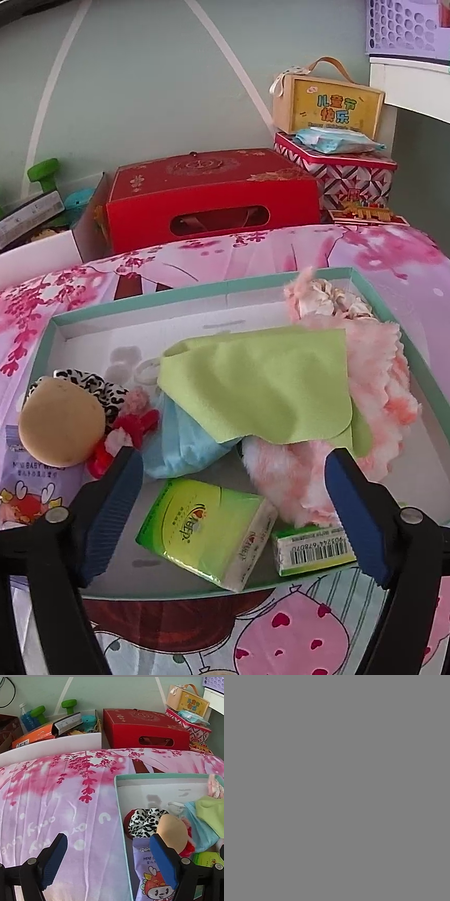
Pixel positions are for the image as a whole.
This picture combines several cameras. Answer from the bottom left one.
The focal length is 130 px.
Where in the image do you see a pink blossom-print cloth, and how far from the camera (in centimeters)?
(41,804), 22.6 centimeters

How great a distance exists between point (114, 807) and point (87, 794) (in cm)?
6.0

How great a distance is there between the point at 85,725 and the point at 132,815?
44.8 centimetres

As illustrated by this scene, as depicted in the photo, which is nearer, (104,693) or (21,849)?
(21,849)

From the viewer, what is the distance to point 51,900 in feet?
0.376

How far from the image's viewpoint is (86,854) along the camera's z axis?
17.0 cm

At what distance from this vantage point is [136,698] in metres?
0.528

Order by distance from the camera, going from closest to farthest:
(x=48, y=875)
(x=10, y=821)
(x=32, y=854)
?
(x=48, y=875) → (x=32, y=854) → (x=10, y=821)

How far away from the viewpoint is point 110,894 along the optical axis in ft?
0.430

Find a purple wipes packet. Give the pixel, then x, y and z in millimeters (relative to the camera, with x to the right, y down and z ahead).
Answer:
[152, 877], at (46, 95, 112)

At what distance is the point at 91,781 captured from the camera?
0.268m

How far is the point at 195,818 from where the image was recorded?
0.572ft

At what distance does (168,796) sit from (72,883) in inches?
9.22

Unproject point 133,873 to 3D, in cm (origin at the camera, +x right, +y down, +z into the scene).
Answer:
(3.1, 11.8, 15.1)

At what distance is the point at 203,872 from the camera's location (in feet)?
0.171

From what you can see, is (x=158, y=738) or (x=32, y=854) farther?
(x=158, y=738)

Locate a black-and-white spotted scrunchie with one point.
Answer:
(146, 823)

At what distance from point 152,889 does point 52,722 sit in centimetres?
45.4

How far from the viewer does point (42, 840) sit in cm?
17.9

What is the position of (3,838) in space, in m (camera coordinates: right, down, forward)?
(-0.206, 0.088, 0.166)
